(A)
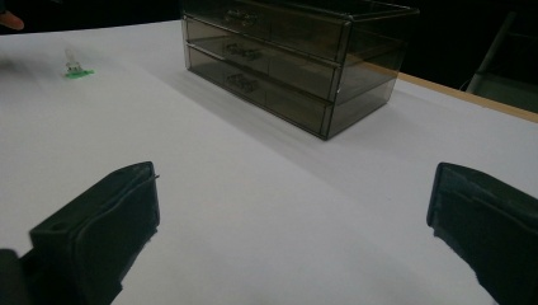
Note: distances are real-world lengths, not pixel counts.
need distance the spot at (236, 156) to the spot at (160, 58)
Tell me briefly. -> About 0.273 metres apart.
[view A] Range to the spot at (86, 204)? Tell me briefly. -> Depth: 0.063 metres.
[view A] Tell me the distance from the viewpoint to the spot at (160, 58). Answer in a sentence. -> I'd estimate 0.411 metres.
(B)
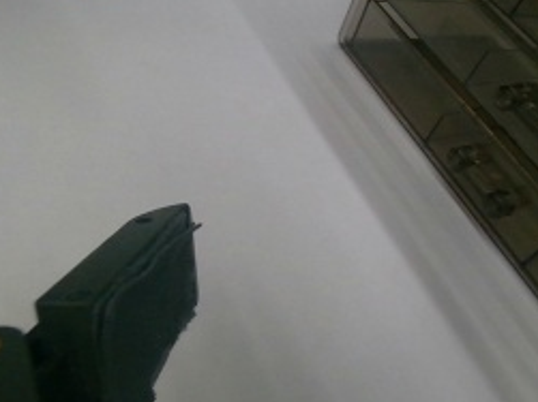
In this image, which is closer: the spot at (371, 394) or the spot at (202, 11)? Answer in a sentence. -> It's the spot at (371, 394).
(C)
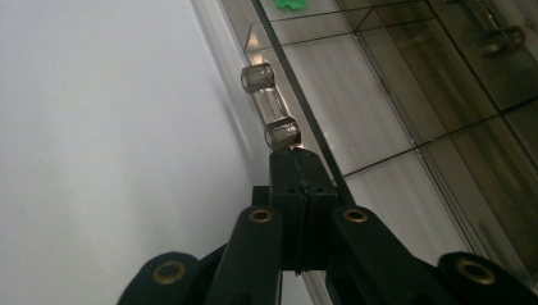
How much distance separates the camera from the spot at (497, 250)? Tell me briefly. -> Roughly 0.128 metres.
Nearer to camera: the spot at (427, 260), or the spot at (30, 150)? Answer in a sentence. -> The nearer one is the spot at (30, 150).
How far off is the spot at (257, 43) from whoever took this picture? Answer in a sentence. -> I'd estimate 0.129 metres.
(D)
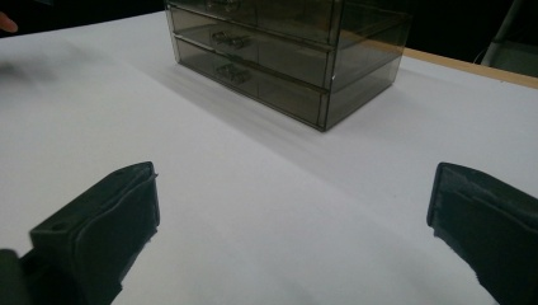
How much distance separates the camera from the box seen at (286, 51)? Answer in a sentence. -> It's about 0.219 metres away.
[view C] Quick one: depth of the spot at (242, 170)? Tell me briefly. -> 0.111 metres or so.
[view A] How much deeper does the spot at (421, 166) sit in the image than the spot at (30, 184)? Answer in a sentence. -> The gap is 0.038 metres.
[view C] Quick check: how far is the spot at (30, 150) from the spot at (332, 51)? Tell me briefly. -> 0.136 metres
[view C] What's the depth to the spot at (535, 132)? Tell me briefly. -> Somewhere near 0.100 metres.
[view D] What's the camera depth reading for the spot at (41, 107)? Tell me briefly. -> Close to 0.272 metres.
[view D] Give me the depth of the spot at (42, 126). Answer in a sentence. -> The spot at (42, 126) sits about 0.245 metres away.
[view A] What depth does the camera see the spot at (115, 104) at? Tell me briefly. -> 0.286 metres or so.
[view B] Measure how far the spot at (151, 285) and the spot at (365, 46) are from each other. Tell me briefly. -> About 0.194 metres, straight-line.
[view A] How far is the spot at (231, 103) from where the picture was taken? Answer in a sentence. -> That's 0.303 metres.
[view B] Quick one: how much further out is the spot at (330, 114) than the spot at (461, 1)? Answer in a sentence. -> That's about 0.037 metres.
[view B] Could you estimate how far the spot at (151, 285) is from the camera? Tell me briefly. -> About 0.077 metres from the camera.
